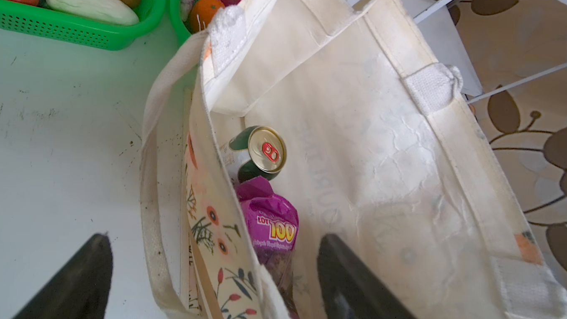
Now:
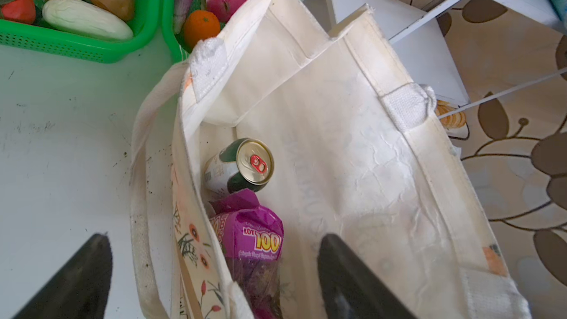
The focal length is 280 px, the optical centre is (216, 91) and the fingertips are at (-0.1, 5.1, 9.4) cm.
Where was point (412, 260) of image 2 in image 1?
[436, 249]
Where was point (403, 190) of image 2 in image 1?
[425, 177]
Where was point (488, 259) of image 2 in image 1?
[520, 247]
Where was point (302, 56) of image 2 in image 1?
[322, 33]
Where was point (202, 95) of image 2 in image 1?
[220, 70]
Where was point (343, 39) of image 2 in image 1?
[364, 17]
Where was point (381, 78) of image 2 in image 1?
[403, 58]
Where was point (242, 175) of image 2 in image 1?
[254, 163]
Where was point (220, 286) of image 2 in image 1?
[246, 270]
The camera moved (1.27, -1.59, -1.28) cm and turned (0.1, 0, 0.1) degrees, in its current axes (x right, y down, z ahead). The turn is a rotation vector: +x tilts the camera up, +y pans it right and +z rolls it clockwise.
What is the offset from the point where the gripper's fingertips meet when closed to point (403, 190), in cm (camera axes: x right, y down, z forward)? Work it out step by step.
Match in image 1: (425, 177)
Lens distortion: small
Corrected for the turn = (425, 177) rotated by (-0.1, 0, -0.1) degrees = (425, 177)
Shift in x = 425 - 403 = 22 px
Pixels from centre = 425 - 216 = 209 px
Depth = (focal length * move right - pixels from centre * move ahead) / shift = (280 * 1.27 - 209 * (-1.28)) / 22 = (355.6 - (-267.52)) / 22 = 623.12 / 22 = 28.3 cm
Right of the camera ≈ 18.9 cm
Down from the camera ≈ 9.4 cm
From the fingertips = (right, down, depth) - fingertips = (18.9, 9.4, 28.3) - (-0.1, 5.1, 9.4) = (19.0, 4.3, 18.9) cm
If I closed now, would that point be between the fingertips? no
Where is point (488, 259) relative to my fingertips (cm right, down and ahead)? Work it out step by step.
Match in image 1: (520, 247)
Lens distortion: small
Corrected for the turn = (520, 247) rotated by (-0.1, 0, -0.1) degrees = (521, 247)
Shift in x = 521 - 488 = 33 px
Pixels from centre = 521 - 216 = 305 px
Depth = (focal length * move right - pixels from centre * move ahead) / shift = (280 * 1.27 - 305 * (-1.28)) / 33 = (355.6 - (-390.4)) / 33 = 746 / 33 = 22.6 cm
Right of the camera ≈ 22.0 cm
Down from the camera ≈ 12.7 cm
From the fingertips = (right, down, depth) - fingertips = (22.0, 12.7, 22.6) - (-0.1, 5.1, 9.4) = (22.1, 7.6, 13.2) cm
If I closed now, would that point be between the fingertips? no
